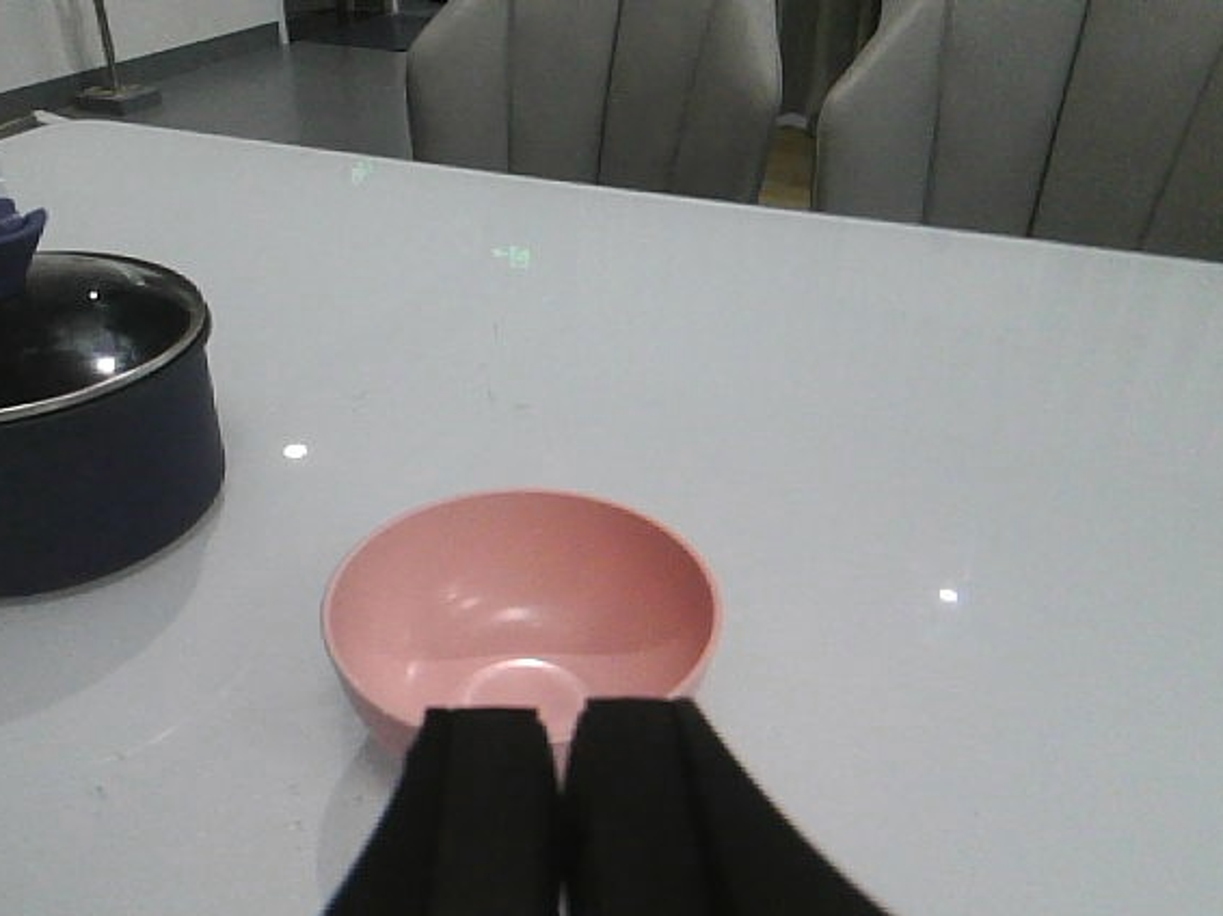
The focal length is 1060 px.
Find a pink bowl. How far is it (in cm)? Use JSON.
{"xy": [545, 599], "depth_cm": 42.3}
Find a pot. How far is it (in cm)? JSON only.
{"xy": [35, 433], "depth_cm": 40.8}
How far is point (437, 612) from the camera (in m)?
0.41
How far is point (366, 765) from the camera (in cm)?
37.7
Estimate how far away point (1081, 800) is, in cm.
36.7
